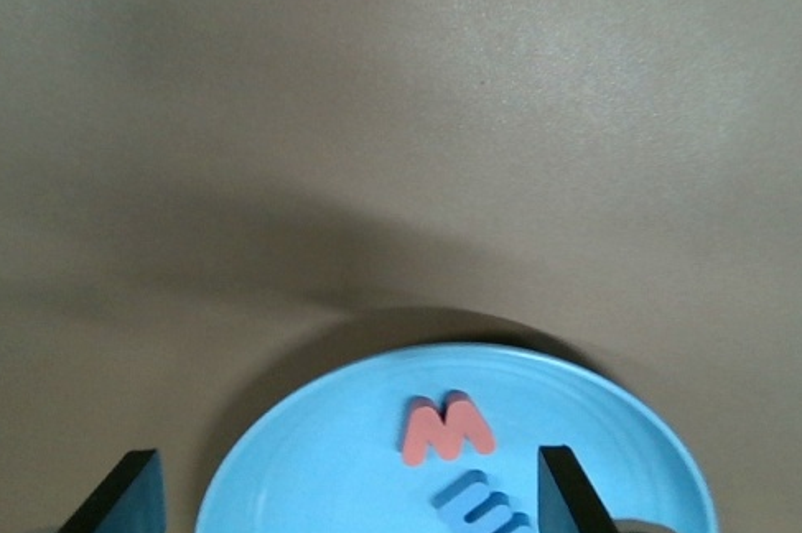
1. how much further forward from the jaw tips to the red letter
Report lengths in millimetres.
72 mm
2. Does the end effector have to travel left to line up with the red letter? (yes/no)
no
